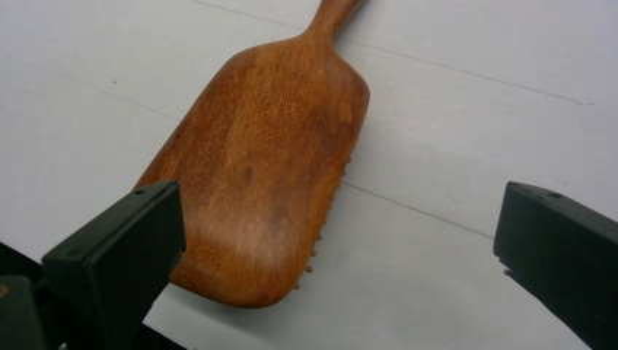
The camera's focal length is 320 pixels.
Operator: Can you measure pixel (32, 220) to pixel (271, 228) in m? Leave out the unit.
Robot: 0.165
Operator: How far is pixel (31, 209) from where the picture was taken in m? Leave out the unit.
Robot: 0.192
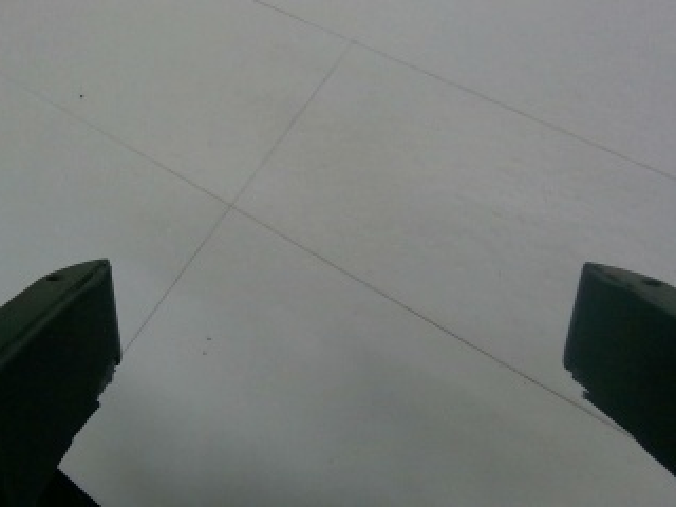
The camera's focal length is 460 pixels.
Operator: Can you measure pixel (489, 282) to pixel (231, 94) in m? Leave out the unit.
Robot: 0.130
Operator: How far is pixel (639, 36) from where the picture was taken in m? Leave out the unit.
Robot: 0.202
